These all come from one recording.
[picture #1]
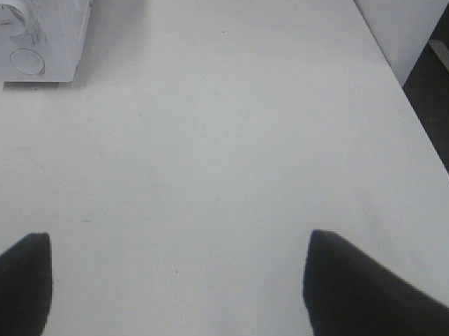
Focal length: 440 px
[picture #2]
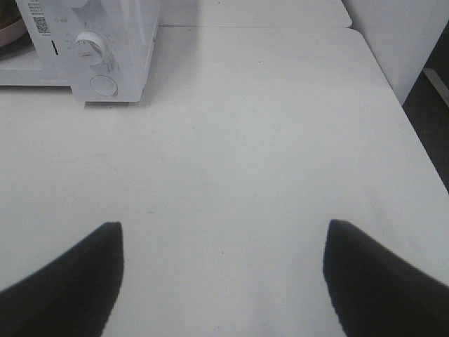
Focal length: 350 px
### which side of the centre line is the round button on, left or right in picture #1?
left

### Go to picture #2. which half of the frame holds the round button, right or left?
left

